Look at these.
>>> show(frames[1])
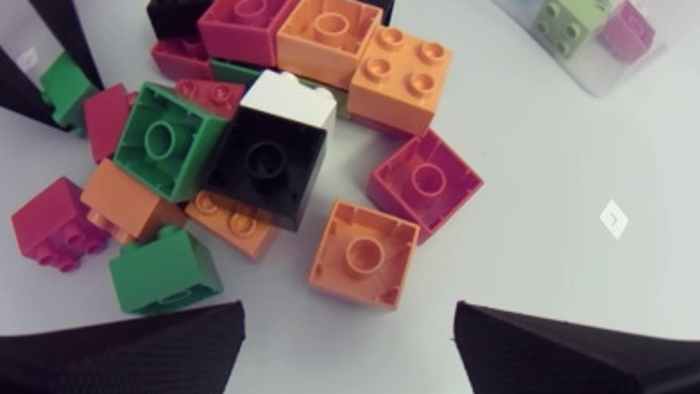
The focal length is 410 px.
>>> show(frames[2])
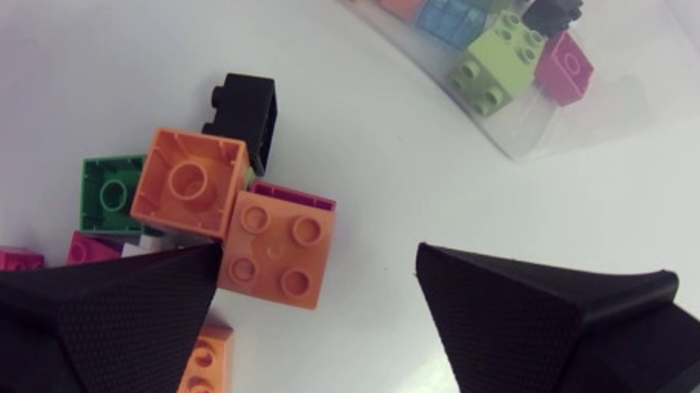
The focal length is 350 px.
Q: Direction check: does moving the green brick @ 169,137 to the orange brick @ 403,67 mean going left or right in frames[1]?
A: right
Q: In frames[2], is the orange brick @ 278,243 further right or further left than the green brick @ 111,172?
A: right
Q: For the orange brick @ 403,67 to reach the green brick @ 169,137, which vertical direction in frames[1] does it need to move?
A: down
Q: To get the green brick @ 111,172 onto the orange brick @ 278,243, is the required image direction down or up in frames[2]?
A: down
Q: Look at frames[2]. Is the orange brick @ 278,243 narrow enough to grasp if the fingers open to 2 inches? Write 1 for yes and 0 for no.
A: 1
